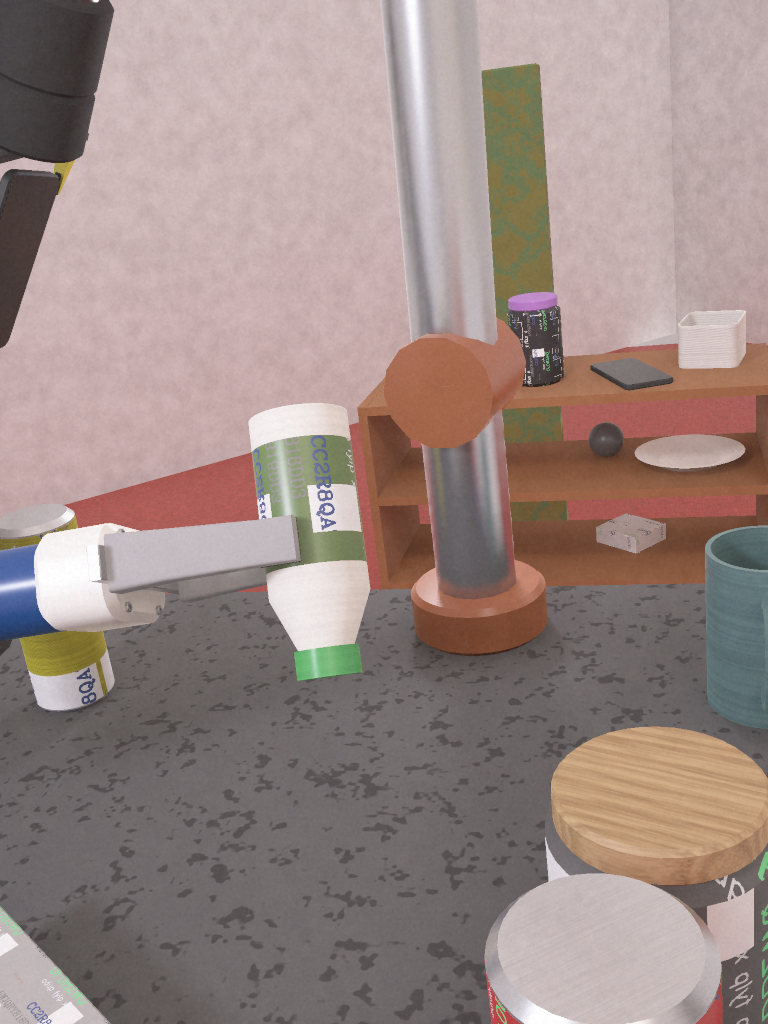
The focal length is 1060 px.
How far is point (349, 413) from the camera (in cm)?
421.2
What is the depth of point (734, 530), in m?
0.62
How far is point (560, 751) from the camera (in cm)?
60.0
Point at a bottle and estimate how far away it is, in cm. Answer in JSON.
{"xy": [328, 532], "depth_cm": 47.2}
